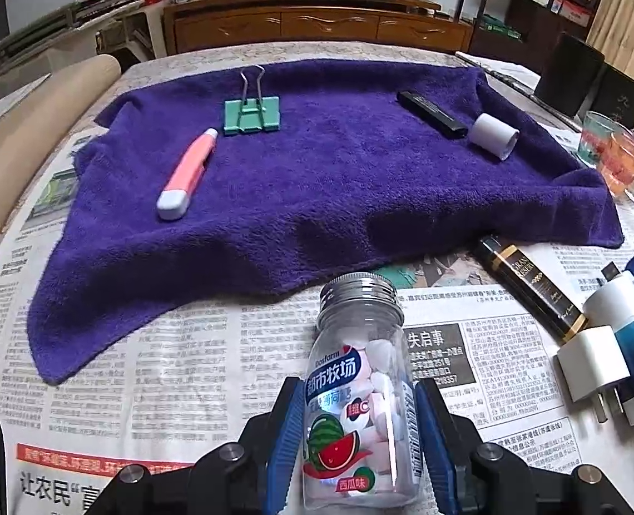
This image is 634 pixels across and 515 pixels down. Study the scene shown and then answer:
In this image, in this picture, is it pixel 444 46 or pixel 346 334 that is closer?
pixel 346 334

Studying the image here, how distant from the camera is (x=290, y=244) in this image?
0.14 m

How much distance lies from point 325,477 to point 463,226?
0.433ft

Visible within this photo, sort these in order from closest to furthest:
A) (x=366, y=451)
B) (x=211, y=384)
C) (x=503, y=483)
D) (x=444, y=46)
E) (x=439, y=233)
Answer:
(x=503, y=483) → (x=366, y=451) → (x=211, y=384) → (x=439, y=233) → (x=444, y=46)

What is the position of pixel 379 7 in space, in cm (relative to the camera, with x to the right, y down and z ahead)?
(30.5, -150.3, 161.0)

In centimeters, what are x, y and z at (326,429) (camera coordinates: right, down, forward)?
(0.2, 4.7, 8.7)

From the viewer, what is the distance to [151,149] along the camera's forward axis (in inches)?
8.74

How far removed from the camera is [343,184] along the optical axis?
0.665 feet

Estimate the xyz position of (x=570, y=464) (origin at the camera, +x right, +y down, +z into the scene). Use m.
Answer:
(0.109, 0.088, 0.098)

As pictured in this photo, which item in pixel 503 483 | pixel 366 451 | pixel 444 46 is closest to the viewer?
pixel 503 483

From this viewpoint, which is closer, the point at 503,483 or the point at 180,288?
the point at 503,483

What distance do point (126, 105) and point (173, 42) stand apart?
1.91 meters

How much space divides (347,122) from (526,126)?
0.15m

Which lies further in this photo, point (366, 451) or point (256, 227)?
point (256, 227)

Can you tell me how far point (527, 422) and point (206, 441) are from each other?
133 millimetres

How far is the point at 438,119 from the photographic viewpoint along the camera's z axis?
0.25 m

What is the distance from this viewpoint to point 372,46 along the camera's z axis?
1.503 ft

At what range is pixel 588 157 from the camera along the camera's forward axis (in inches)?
10.57

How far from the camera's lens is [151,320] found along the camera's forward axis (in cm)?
14.4

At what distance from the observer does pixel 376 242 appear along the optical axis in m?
0.15

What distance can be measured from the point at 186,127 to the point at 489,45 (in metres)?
2.39

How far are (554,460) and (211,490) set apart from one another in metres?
0.14

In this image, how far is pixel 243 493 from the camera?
0.06 meters
